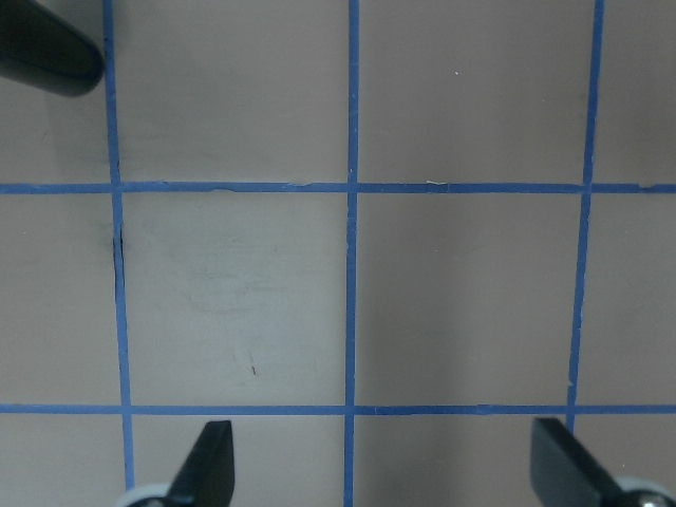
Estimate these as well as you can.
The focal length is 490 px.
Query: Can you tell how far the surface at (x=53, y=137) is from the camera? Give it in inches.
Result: Roughly 19.4 inches
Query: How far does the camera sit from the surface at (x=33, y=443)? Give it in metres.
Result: Roughly 0.531 metres
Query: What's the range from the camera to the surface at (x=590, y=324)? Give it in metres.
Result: Roughly 0.518 metres
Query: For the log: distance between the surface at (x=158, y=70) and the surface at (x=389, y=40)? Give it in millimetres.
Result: Roughly 230 millimetres
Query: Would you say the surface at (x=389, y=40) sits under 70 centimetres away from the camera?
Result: Yes
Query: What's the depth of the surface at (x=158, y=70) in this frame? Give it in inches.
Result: Roughly 19.1 inches
